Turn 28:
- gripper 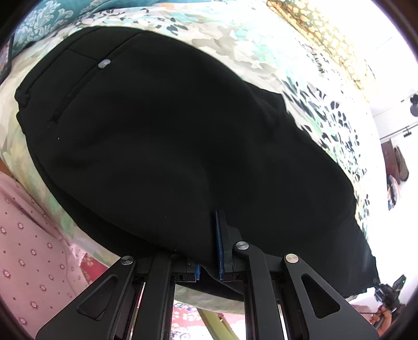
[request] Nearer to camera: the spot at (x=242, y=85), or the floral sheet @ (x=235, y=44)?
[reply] spot at (x=242, y=85)
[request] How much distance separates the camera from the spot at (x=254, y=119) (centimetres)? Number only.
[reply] 15.0
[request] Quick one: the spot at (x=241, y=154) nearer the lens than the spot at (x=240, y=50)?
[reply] yes
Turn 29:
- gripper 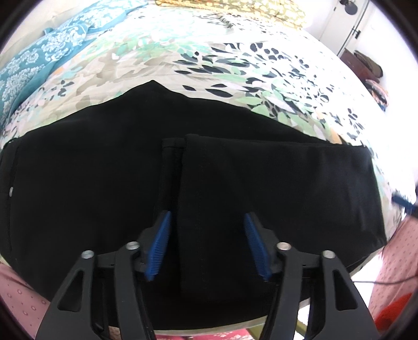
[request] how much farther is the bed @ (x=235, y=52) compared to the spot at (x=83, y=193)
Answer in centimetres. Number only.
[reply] 20.1
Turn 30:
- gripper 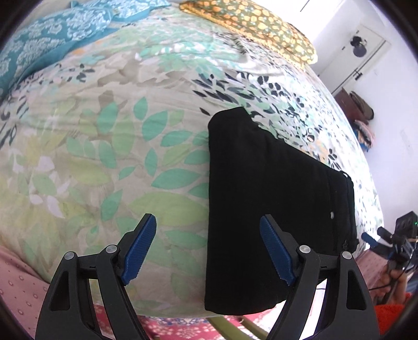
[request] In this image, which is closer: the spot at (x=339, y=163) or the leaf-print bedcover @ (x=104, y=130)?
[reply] leaf-print bedcover @ (x=104, y=130)
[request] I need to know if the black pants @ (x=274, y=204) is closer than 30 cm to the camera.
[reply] yes
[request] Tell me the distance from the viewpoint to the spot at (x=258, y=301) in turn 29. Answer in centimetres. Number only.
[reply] 10.1
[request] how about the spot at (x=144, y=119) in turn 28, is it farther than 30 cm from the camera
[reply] no
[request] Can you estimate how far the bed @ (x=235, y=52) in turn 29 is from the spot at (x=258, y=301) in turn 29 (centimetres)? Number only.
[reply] 46.2
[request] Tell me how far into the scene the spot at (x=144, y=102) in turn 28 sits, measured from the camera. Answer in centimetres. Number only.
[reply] 12.1
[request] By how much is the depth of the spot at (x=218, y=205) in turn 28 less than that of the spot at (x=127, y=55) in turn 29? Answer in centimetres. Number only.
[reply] 14.1
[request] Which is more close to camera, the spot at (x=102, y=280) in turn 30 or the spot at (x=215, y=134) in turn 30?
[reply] spot at (x=102, y=280) in turn 30
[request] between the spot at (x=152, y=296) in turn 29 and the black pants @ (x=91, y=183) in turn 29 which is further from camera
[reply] black pants @ (x=91, y=183) in turn 29
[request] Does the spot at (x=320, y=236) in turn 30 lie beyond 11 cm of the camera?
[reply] yes
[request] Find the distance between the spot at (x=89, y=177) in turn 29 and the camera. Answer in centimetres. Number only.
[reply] 11.8
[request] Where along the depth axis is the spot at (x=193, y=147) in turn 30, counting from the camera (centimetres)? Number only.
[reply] 22.3
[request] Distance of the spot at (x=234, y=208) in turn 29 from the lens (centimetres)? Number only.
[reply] 12.5
